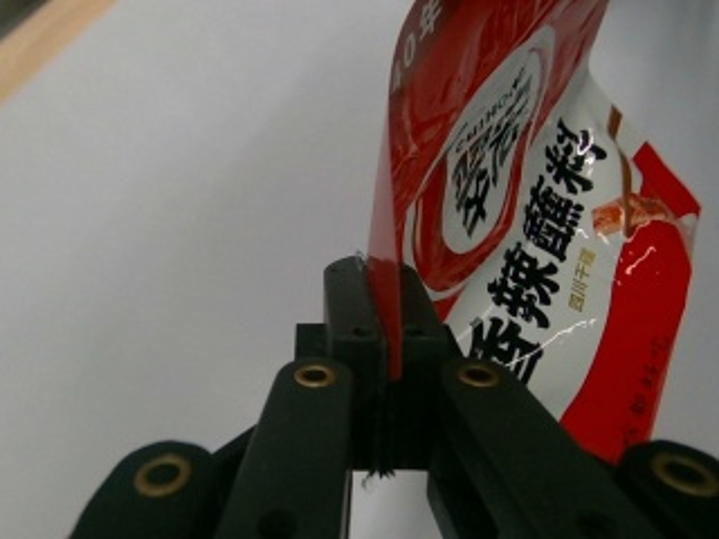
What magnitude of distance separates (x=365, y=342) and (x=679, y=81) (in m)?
0.32

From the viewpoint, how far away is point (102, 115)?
0.31 metres

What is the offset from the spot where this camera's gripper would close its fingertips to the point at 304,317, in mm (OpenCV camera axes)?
(-27, 16, 124)

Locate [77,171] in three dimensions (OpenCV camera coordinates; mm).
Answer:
(-174, -60, 284)

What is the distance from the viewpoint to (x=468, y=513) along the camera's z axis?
6.9 centimetres

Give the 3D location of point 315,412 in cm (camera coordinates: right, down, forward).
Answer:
(-0.6, 1.9, 6.6)

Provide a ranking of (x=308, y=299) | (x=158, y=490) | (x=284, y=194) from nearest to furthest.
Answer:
(x=158, y=490)
(x=308, y=299)
(x=284, y=194)

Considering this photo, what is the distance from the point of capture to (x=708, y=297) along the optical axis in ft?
0.79

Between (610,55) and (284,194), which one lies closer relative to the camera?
(284,194)

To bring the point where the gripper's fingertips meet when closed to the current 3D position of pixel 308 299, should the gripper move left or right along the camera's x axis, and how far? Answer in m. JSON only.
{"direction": "left", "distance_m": 0.025}

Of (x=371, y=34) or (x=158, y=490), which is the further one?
(x=371, y=34)

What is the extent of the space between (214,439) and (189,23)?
11.73 inches

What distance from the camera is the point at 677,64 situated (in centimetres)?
31.4

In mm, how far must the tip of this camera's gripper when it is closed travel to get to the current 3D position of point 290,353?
124

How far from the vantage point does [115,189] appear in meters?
0.28

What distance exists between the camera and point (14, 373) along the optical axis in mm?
225

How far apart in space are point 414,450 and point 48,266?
0.25 metres

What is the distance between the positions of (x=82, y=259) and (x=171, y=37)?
0.19 metres

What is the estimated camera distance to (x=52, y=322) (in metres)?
0.24

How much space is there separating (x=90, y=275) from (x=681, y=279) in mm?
295

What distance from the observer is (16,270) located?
0.25m

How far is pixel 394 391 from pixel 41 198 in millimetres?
282

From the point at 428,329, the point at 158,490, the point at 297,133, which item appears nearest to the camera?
the point at 158,490

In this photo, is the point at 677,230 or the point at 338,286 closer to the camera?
the point at 338,286

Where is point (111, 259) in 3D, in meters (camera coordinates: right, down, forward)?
(-0.136, -0.006, 0.255)

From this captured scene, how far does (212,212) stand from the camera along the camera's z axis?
26.9 cm

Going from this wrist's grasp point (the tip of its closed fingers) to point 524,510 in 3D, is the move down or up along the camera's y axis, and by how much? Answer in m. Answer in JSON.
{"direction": "down", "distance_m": 0.017}
